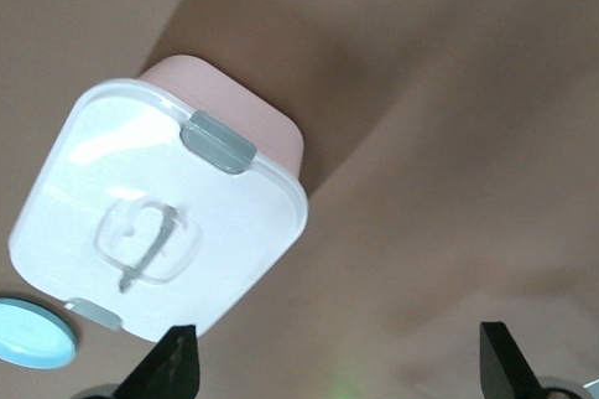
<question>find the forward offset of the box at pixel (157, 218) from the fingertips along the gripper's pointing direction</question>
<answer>32.1 cm</answer>
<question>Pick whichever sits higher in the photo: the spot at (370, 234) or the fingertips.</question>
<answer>the spot at (370, 234)</answer>
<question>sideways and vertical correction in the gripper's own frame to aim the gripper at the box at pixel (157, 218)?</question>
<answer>left 20.2 cm and down 3.9 cm</answer>
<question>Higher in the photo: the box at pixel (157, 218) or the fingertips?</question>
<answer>the box at pixel (157, 218)</answer>
